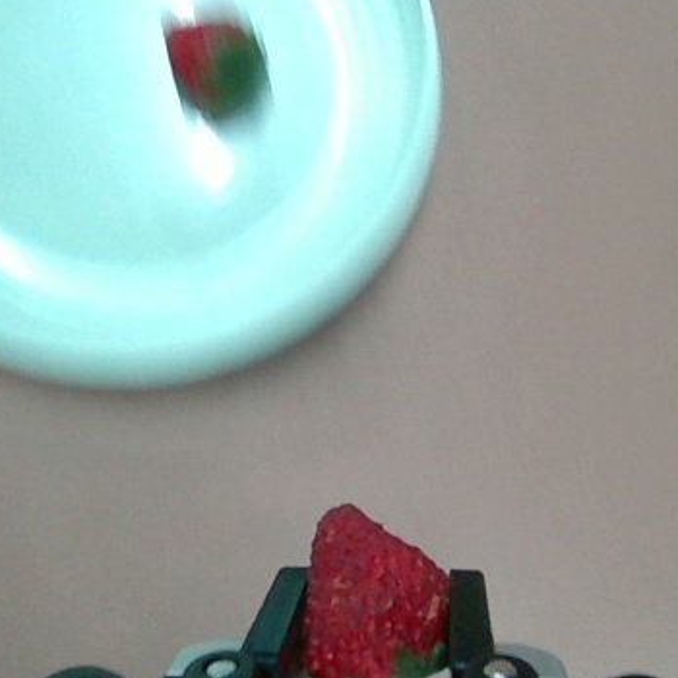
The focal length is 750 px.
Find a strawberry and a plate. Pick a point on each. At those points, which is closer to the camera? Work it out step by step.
Strawberry: pixel (378, 597), depth ≈ 13.6 cm
Plate: pixel (8, 165), depth ≈ 23.8 cm
Comparison: 13.6 < 23.8
Closer to the camera: strawberry
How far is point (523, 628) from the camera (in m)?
0.276
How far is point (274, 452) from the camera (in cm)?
25.9
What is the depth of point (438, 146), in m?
0.272
